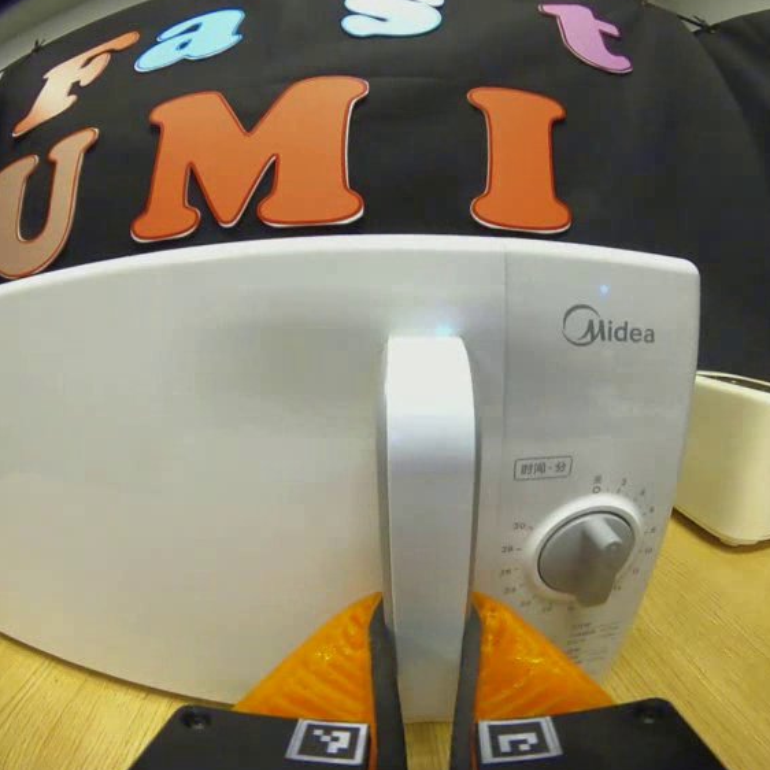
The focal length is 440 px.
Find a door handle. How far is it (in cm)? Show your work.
Position in the image: (428, 488)
Edge pixels: (381, 528), (473, 528)
Size in pixels = 473 - 381 = 92 px
True size ≈ 2.3 cm
Depth = focal length · true size / size in pixels = 440 · 2.3 / 92 = 11.0 cm
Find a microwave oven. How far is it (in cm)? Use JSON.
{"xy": [195, 461], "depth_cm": 12.7}
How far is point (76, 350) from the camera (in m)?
0.116
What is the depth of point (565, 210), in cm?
55.8
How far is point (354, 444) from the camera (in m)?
0.127
